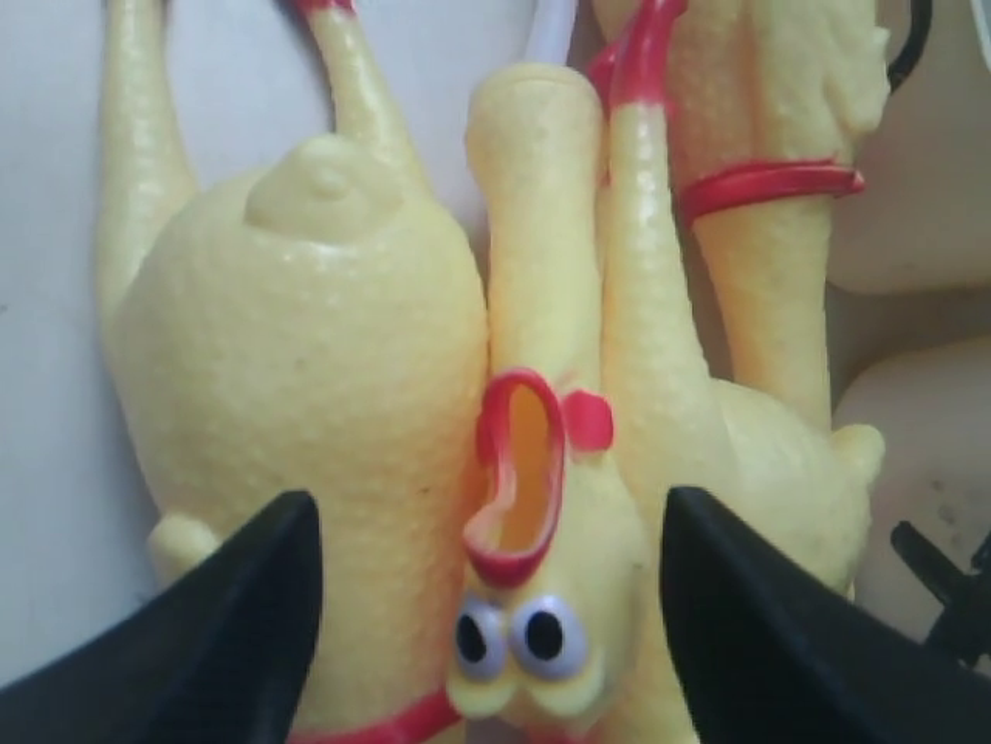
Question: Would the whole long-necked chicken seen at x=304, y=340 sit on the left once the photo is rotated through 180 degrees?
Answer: No.

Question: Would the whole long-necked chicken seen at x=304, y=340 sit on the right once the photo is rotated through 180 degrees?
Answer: Yes.

